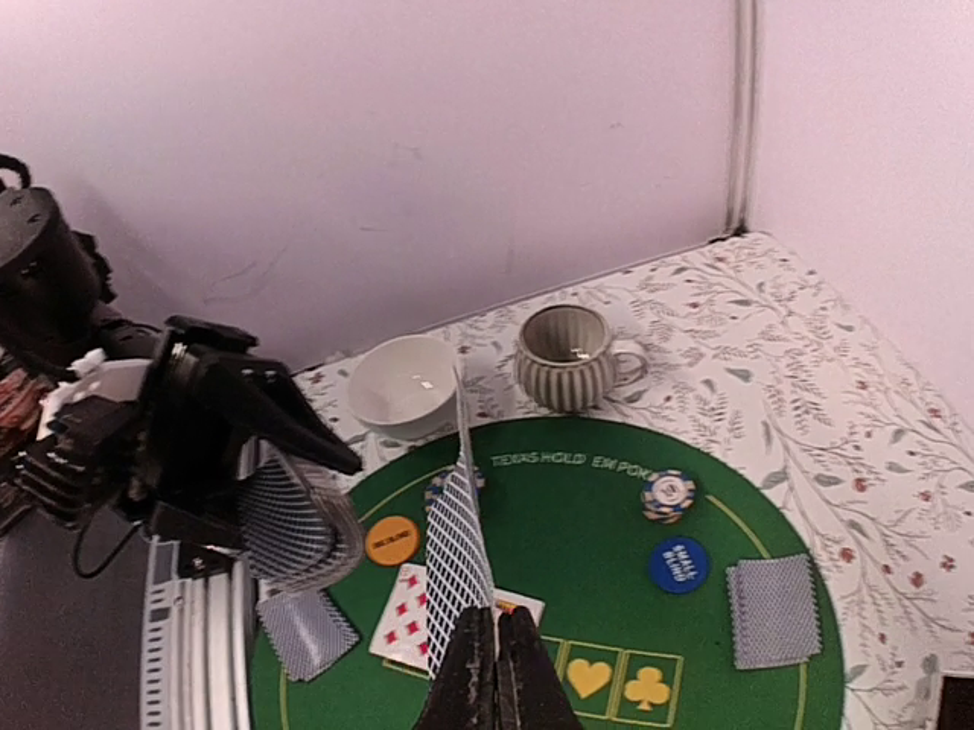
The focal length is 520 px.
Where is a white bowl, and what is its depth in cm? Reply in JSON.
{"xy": [404, 384], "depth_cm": 53.4}
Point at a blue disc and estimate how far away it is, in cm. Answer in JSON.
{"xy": [677, 563], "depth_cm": 37.3}
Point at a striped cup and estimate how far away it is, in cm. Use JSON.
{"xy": [572, 327], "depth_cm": 51.5}
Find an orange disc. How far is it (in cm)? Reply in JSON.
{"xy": [393, 536], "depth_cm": 43.9}
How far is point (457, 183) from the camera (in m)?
0.586
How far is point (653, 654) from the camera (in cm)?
32.9
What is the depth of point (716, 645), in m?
0.322
